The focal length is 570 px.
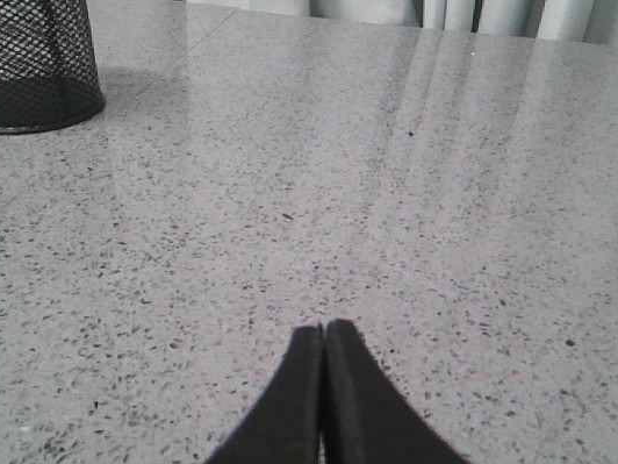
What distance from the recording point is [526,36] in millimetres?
589

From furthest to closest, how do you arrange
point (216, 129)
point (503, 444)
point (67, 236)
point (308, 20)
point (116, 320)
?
point (308, 20), point (216, 129), point (67, 236), point (116, 320), point (503, 444)

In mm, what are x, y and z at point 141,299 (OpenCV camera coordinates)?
(-62, 25, 213)

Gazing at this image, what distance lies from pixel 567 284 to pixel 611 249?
0.039 m

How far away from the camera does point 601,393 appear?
18.6 centimetres

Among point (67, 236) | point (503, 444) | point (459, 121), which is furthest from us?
point (459, 121)

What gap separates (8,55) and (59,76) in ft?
0.086

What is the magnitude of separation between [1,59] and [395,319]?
9.49 inches

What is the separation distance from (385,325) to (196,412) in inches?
2.85

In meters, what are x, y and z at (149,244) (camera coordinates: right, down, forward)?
(-0.066, 0.005, 0.240)

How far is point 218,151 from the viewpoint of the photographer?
0.313 m

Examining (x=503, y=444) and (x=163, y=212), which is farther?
(x=163, y=212)

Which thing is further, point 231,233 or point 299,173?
point 299,173

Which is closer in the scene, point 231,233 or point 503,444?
point 503,444

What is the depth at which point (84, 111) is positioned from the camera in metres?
0.334

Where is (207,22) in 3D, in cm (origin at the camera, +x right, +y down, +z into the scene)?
(-9.3, -19.2, 52.1)

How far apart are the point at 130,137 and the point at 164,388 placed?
0.597 feet

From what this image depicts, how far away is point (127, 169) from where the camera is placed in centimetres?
29.2

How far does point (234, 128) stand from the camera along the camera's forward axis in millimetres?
340

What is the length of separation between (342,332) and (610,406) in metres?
0.121

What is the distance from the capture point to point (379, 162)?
1.022 feet

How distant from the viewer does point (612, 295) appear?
0.226 m

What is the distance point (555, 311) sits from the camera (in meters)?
0.217
